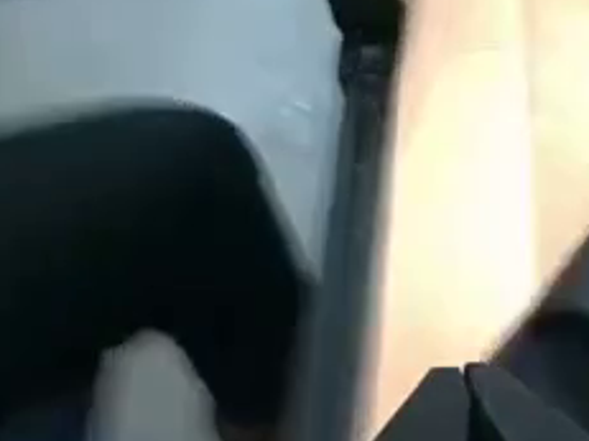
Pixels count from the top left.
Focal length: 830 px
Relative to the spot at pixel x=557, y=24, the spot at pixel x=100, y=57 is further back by 1376 millimetres.
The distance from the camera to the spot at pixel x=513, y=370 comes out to 174 millimetres.
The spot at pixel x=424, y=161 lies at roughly 270 millimetres from the camera.
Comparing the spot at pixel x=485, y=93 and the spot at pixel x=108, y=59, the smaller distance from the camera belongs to the spot at pixel x=485, y=93.
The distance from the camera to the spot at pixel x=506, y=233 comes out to 246 millimetres.
